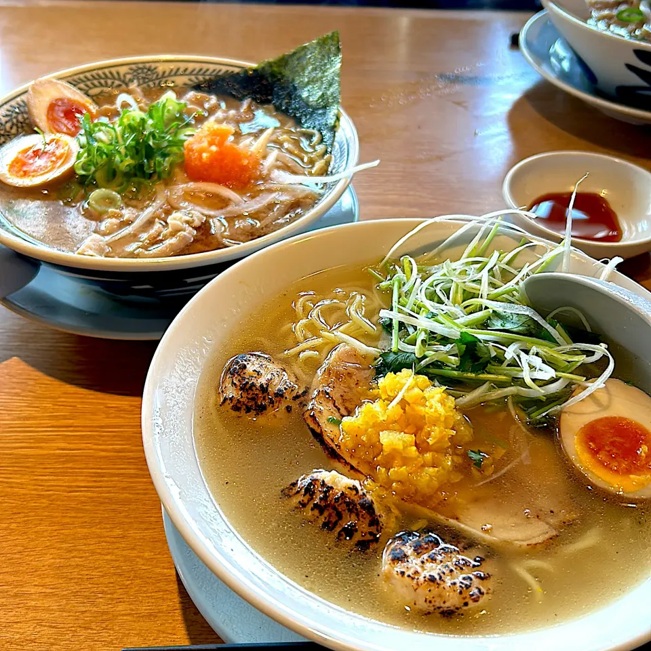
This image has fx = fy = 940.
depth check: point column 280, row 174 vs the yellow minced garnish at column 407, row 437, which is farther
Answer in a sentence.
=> Of point column 280, row 174 and the yellow minced garnish at column 407, row 437, the one farther from the camera is point column 280, row 174.
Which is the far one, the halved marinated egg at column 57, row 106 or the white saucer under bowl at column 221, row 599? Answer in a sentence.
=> Of the halved marinated egg at column 57, row 106 and the white saucer under bowl at column 221, row 599, the one with the larger depth is the halved marinated egg.
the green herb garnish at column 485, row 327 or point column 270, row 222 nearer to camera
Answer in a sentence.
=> For the green herb garnish at column 485, row 327 versus point column 270, row 222, closer to the camera is the green herb garnish at column 485, row 327.
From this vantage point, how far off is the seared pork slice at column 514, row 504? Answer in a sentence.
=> Along the camera's viewing axis, the seared pork slice at column 514, row 504 is 359 mm out.
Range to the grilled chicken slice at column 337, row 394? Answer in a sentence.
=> In camera coordinates, the grilled chicken slice at column 337, row 394 has a depth of 384 mm.
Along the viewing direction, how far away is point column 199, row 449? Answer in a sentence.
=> The range from the camera to point column 199, row 449 is 360 mm.
